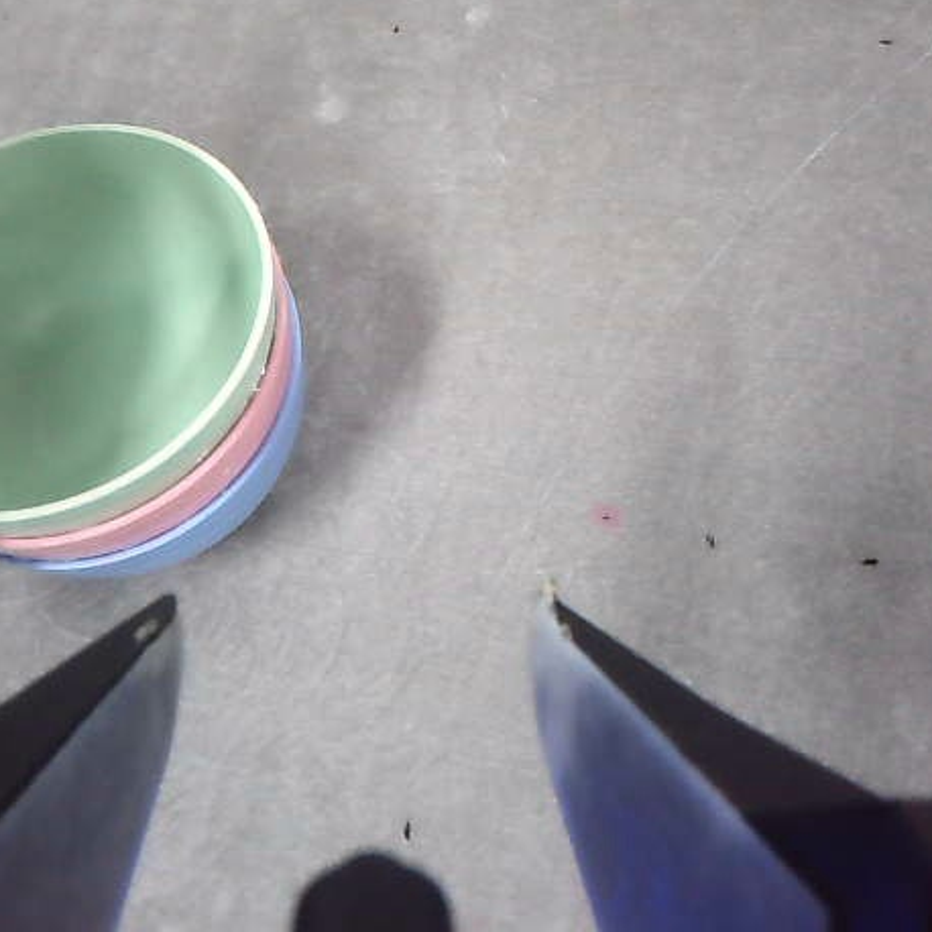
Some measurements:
How far must the end effector move forward until its tips are level with the green bowl seen at (47, 324)? No need to be exact. Write numbers in words. Answer: twenty-four centimetres
So is the green bowl seen at (47, 324) left of the fingers, or right of them? Answer: left
